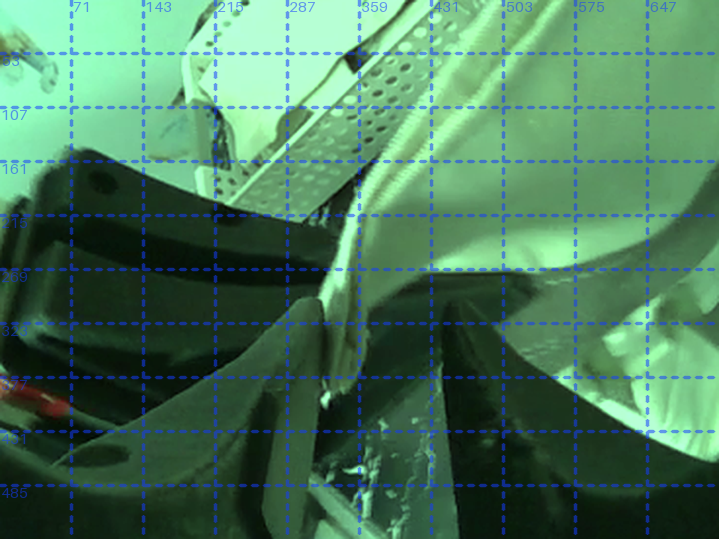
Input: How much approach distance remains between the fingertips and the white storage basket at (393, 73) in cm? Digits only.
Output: 34.8
